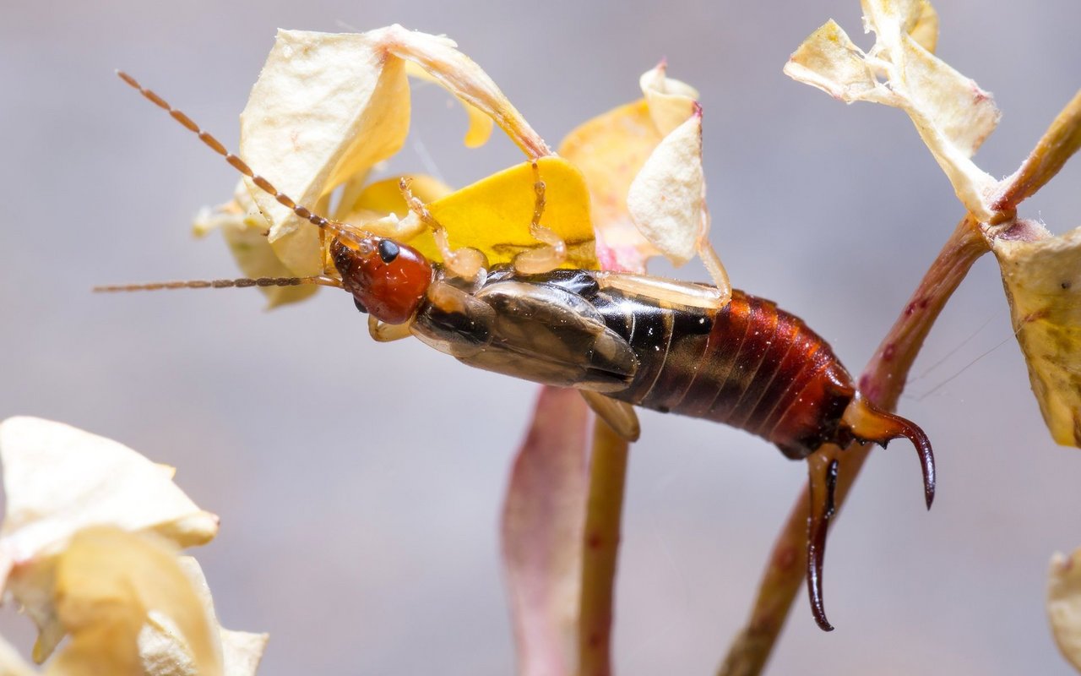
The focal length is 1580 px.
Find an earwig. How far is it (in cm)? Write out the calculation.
Position in the image: (608, 344)
Endpoints: (122, 78), (932, 460)
Size in the image = √((932 - 122)² + (460 - 78)²) = 896 px
Physical size ≈ 2.1 cm
Distance from the camera = focal length · physical size / size in the image = 1580 · 2.1 / 896 = 3.7 cm
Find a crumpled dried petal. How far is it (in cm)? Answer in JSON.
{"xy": [346, 119], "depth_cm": 3.3}
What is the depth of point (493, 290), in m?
0.04
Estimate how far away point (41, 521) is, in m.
0.03
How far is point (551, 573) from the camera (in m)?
0.04
